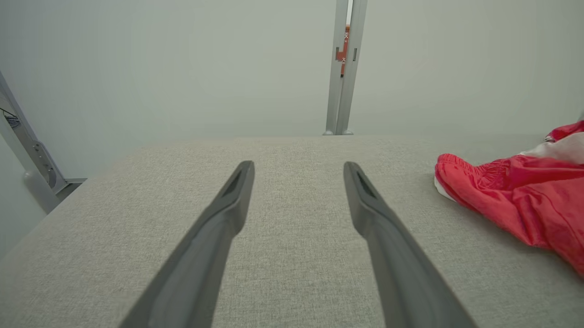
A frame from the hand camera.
Compare the depth of point (487, 151) and point (393, 80); which is closer to the camera?
Options: point (487, 151) | point (393, 80)

point (487, 151)

I want to know how far point (122, 158) is from the camera.
Options: 15.5 inches | 10.0 inches

15.5 inches

Ranking point (275, 130) and point (221, 43) by distance from the camera, which comes out farther?
Options: point (275, 130) | point (221, 43)

point (275, 130)

